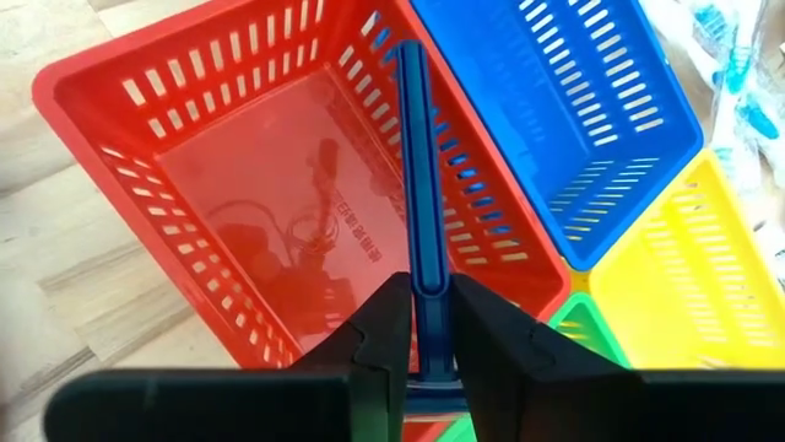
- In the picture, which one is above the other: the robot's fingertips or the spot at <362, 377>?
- The robot's fingertips
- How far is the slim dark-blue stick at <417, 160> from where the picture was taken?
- Approximately 0.104 m
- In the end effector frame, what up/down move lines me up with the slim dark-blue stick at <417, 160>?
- Up: 0.036 m
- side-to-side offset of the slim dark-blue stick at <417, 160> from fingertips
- Left: 0.004 m
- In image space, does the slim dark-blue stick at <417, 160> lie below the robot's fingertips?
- No
